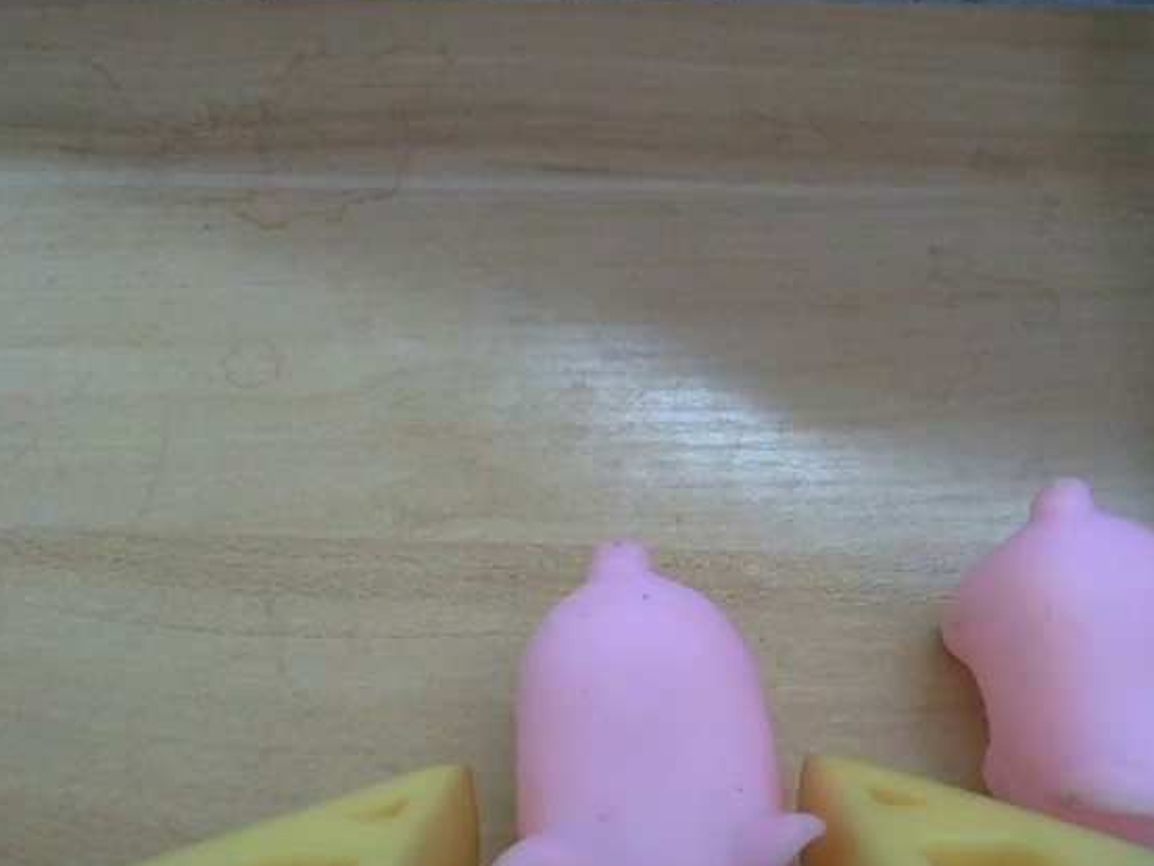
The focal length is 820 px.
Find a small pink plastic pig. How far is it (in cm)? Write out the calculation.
Pixel: (637, 700)
Opposite edges: (518, 752), (782, 793)
Span in the image = √((782 - 518)² + (793 - 752)²) = 267 px
Actual span ≈ 2.6 cm
Depth = focal length × actual span / span in the image = 820 × 2.6 / 267 = 8.0 cm
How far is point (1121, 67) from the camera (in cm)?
15.9
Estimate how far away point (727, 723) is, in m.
0.079
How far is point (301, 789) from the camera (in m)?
0.105
